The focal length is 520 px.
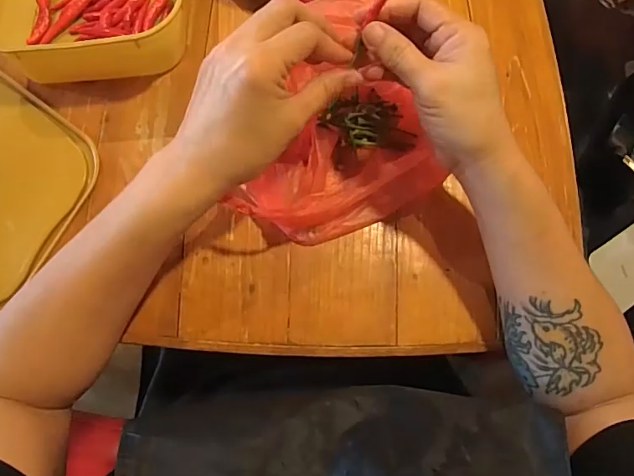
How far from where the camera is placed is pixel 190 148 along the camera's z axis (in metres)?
0.272

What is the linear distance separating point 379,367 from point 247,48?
0.414 metres

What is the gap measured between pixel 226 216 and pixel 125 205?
0.297 ft

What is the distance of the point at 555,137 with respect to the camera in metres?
0.387

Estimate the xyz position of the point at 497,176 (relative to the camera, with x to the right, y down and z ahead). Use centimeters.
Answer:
(10.3, -3.3, 28.2)

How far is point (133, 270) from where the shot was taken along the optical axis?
0.928 feet

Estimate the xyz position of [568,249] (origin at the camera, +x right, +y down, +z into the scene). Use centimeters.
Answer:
(15.3, 1.2, 29.2)

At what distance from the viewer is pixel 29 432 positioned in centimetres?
25.4

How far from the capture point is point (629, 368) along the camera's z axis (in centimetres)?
29.6

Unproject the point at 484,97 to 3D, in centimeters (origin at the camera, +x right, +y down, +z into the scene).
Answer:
(9.2, -7.4, 26.5)

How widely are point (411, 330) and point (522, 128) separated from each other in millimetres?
183

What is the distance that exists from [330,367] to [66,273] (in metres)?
0.351

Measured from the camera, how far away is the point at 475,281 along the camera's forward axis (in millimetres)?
360

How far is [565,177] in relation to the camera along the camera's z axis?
379 millimetres

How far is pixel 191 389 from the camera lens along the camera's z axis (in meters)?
0.487

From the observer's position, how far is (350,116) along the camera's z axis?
36.3 centimetres
